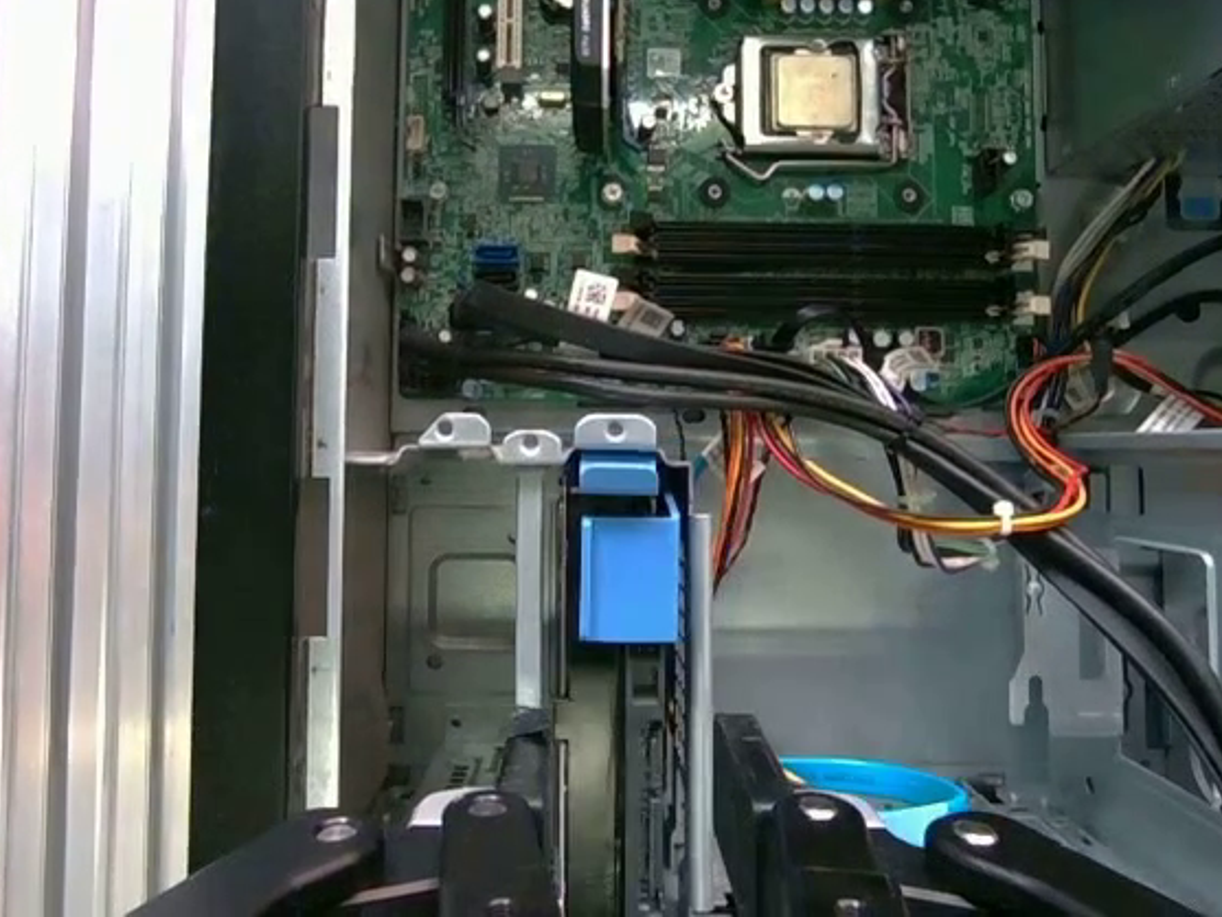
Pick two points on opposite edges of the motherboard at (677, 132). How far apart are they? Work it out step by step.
Physical size ≈ 24.3 cm
Opposite edges: (402, 132), (1036, 132)
Size in pixels = 1036 − 402 = 634 px
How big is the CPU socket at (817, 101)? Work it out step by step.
Physical size ≈ 7.2 cm
Opposite edges: (718, 103), (907, 100)
Size in pixels = √((907 − 718)² + (103 − 100)²) = 189 px
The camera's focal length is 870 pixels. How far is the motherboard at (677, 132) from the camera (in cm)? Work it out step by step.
Distance = focal length × physical size / size in pixels = 870 × 24.3 / 634 = 33.3 cm
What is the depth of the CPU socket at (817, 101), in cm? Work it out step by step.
Distance = focal length × physical size / size in pixels = 870 × 7.2 / 189 = 33.1 cm
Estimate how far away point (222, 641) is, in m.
0.165
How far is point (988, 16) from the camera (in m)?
0.334
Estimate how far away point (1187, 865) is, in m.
0.249
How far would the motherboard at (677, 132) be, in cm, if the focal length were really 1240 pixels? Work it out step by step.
Distance = focal length × physical size / size in pixels = 1240 × 24.3 / 634 = 47.5 cm
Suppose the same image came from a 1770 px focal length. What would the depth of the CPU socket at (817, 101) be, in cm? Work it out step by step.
Distance = focal length × physical size / size in pixels = 1770 × 7.2 / 189 = 67.4 cm
